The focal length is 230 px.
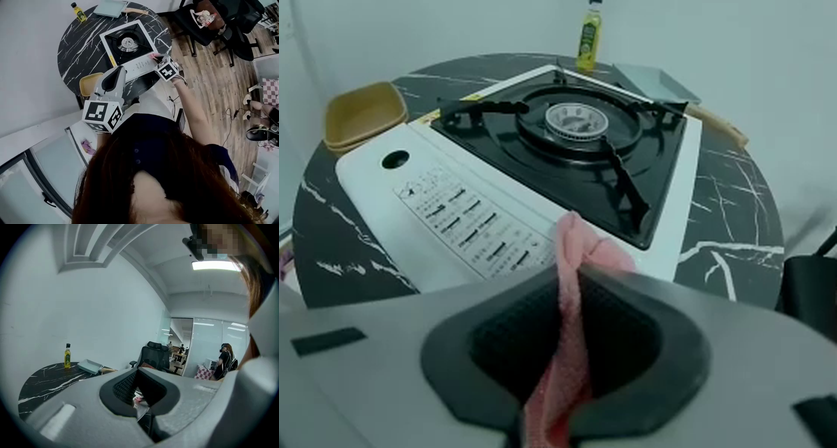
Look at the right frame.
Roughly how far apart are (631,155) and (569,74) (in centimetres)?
20.2

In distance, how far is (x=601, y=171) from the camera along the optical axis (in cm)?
17.8

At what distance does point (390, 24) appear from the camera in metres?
0.434

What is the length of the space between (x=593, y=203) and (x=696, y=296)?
3.68 inches

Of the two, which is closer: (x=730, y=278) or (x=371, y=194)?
(x=371, y=194)

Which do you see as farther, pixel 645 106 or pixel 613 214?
pixel 645 106

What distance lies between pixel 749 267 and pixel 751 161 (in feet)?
0.871

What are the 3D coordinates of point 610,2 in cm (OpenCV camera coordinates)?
(18.3, -79.5, 56.6)

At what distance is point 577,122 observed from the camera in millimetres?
230

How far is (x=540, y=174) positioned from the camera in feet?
0.558

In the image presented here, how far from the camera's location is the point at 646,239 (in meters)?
0.144

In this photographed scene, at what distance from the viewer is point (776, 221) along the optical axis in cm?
27.1

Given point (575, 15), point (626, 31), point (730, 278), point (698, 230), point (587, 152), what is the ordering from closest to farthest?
point (587, 152) < point (730, 278) < point (698, 230) < point (626, 31) < point (575, 15)

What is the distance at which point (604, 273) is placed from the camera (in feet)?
0.348

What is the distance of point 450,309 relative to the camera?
7.8 centimetres

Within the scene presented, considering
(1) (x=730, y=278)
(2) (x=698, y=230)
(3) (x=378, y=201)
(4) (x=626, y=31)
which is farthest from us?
(4) (x=626, y=31)

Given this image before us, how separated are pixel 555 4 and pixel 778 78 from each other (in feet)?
3.024

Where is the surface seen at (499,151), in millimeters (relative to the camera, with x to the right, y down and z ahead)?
(-49, -58, 179)

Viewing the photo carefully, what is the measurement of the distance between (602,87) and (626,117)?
0.284 feet

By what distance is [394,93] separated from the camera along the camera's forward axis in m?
0.282

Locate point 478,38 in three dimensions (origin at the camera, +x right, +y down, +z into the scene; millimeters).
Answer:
(-331, -685, 672)

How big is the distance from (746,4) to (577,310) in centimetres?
87.9

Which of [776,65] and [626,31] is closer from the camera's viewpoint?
[776,65]
